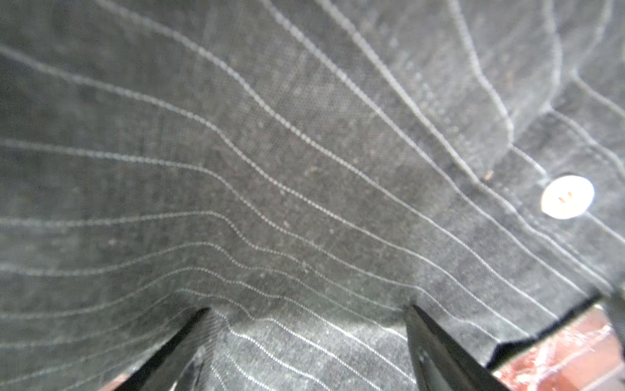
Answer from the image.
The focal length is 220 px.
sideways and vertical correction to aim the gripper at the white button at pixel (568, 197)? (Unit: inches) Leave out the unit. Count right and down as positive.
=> [3.7, -2.0]
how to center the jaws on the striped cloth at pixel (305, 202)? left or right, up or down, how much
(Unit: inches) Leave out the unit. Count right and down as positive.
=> [-0.1, -1.9]
